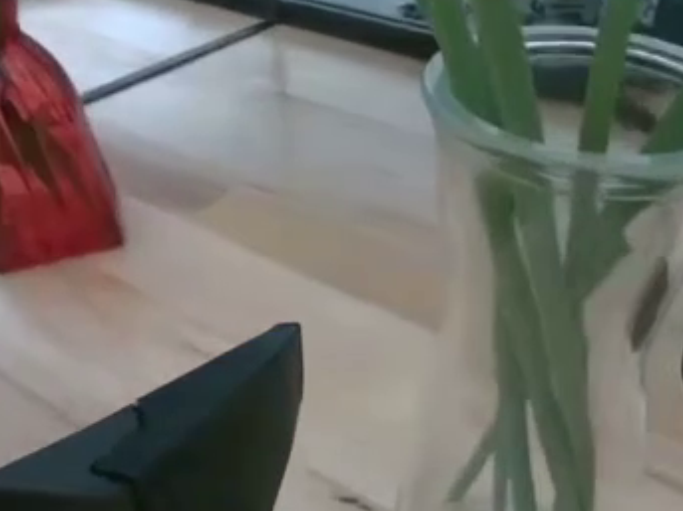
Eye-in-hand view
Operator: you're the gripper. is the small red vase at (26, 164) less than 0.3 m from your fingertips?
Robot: Yep
